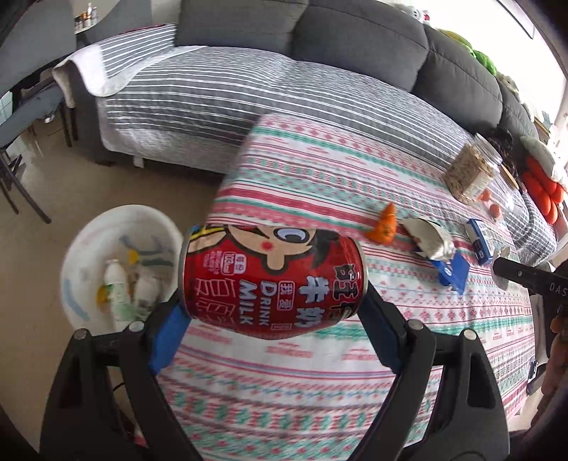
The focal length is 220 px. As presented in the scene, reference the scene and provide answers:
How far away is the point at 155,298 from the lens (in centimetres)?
26.9

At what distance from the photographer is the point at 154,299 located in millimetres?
268

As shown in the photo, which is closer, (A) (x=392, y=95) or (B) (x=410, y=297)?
(B) (x=410, y=297)

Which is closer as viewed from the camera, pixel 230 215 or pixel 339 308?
pixel 339 308

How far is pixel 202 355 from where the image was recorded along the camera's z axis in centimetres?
15.2

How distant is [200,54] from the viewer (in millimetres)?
561

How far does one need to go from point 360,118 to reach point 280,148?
0.22 m

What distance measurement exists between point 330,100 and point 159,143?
0.47 meters

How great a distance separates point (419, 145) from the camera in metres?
0.41

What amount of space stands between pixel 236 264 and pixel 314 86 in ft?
1.68

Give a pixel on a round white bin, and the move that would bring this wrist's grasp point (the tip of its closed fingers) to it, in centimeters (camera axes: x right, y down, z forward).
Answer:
[117, 266], offset (-23.4, 2.9, 12.8)

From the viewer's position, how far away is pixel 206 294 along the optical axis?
82 millimetres

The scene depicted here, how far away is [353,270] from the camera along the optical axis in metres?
0.09

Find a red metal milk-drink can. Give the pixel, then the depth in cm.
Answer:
[273, 283], 8.4 cm

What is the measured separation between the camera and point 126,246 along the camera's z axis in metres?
0.29

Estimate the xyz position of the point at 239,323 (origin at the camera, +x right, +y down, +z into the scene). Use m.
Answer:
(-0.015, 0.043, 0.086)

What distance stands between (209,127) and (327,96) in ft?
0.94

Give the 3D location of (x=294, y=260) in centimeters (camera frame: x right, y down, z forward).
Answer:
(0.8, 1.5, 9.0)

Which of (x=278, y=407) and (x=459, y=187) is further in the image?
(x=459, y=187)
